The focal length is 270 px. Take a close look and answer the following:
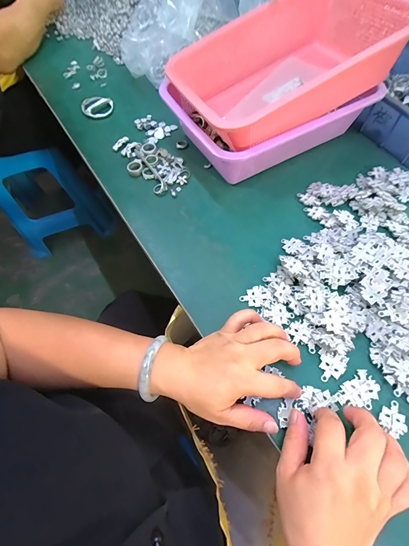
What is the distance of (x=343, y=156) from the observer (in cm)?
45.6

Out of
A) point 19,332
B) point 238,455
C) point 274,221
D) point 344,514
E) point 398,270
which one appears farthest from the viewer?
point 238,455

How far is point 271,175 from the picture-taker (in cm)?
44.6

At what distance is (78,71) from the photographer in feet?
1.988

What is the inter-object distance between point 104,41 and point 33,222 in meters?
0.719

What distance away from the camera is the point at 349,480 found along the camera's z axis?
20.7 cm

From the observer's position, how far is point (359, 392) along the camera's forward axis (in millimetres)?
285

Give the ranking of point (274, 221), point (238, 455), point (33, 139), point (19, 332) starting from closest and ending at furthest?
1. point (19, 332)
2. point (274, 221)
3. point (238, 455)
4. point (33, 139)

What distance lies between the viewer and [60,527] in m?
0.157

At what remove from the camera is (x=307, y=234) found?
0.384 meters

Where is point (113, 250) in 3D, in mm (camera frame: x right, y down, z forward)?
(-423, -104, 1266)

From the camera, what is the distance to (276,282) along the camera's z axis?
34.7 cm

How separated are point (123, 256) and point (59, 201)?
597 mm

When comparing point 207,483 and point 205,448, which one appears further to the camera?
point 205,448

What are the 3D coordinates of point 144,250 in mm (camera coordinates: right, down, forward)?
(-85, -31, 386)

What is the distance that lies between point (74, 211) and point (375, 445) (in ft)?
3.898

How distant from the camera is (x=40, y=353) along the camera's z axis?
26.3cm

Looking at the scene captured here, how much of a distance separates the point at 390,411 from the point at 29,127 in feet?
3.424

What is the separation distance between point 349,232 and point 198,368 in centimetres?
27.6

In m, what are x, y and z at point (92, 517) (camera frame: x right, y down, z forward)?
(-0.069, 0.152, 0.169)

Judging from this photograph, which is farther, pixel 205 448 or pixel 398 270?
pixel 205 448

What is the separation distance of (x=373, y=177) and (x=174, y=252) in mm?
333

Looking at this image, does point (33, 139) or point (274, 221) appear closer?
point (274, 221)
